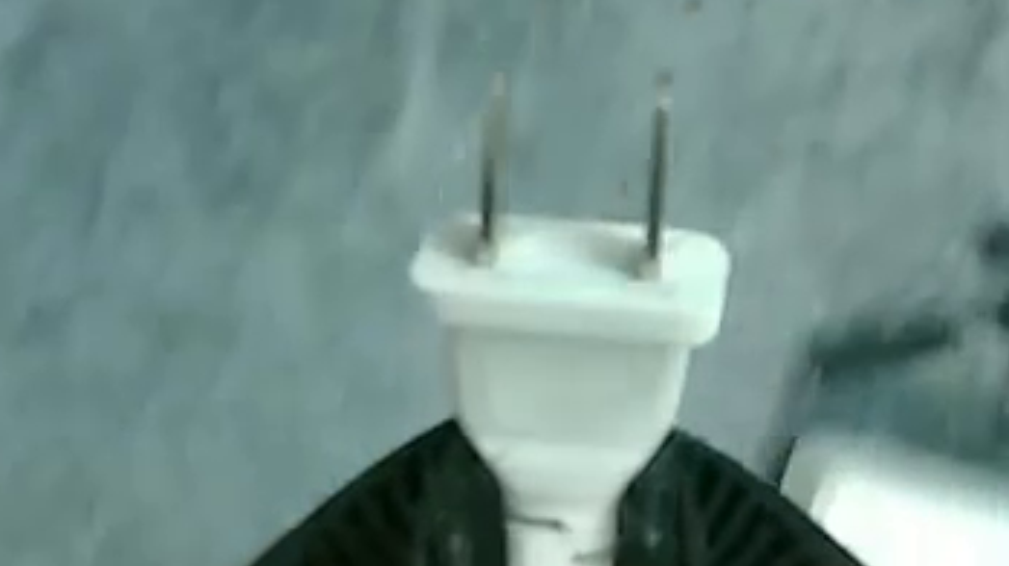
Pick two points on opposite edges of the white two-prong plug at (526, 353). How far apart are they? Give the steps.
Physical size ≈ 2.2 cm
Endpoints: (443, 324), (678, 406)
Size in pixels = √((678 − 443)² + (406 − 324)²) = 249 px
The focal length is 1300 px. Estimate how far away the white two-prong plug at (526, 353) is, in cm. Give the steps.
Distance = focal length × physical size ÷ size in pixels = 1300 × 2.2 ÷ 249 = 11.5 cm
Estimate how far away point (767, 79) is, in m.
0.201
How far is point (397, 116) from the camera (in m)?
0.197
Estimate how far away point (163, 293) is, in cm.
19.7
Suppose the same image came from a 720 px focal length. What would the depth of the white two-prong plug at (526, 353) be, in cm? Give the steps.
Distance = focal length × physical size ÷ size in pixels = 720 × 2.2 ÷ 249 = 6.4 cm
